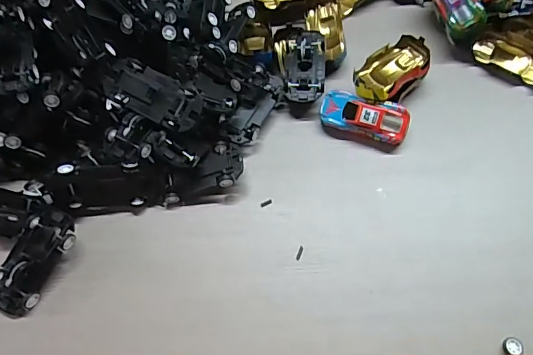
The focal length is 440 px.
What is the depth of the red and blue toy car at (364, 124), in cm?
31.9
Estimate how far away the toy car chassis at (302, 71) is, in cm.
33.4
